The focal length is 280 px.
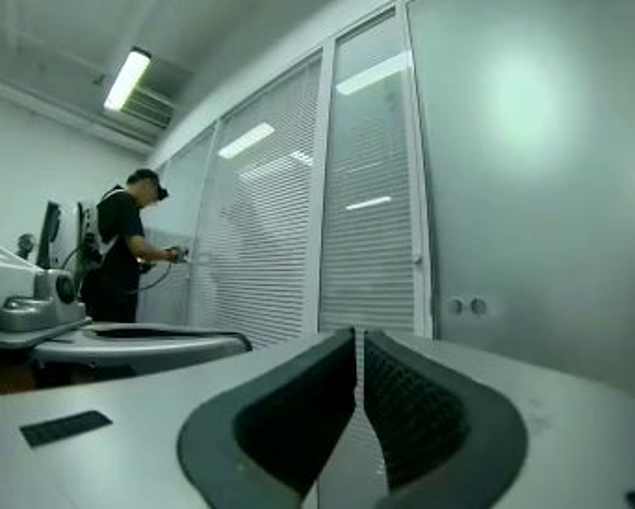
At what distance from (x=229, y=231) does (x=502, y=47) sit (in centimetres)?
153.1

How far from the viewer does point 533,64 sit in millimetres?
540

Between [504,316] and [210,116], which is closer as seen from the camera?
[504,316]

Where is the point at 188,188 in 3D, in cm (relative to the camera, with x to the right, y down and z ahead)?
(-106.2, -49.9, 217.4)

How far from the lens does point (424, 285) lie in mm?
754

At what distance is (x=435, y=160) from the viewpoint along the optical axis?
2.514 ft

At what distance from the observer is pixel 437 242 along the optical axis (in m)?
0.75

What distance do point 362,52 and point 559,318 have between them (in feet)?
4.03

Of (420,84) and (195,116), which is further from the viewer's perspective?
(195,116)

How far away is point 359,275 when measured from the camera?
92.5 cm

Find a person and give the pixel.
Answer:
[123,249]

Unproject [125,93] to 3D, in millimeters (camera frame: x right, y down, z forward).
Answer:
(-2011, -1492, 2284)

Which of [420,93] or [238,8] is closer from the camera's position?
[420,93]

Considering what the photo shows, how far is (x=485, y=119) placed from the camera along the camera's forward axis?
2.148 ft

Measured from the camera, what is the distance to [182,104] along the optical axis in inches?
115.94

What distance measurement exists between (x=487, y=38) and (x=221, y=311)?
67.67 inches

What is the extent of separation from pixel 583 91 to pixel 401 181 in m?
0.60

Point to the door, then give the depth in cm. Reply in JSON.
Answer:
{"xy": [593, 197], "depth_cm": 46.4}

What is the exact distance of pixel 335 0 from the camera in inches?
47.15
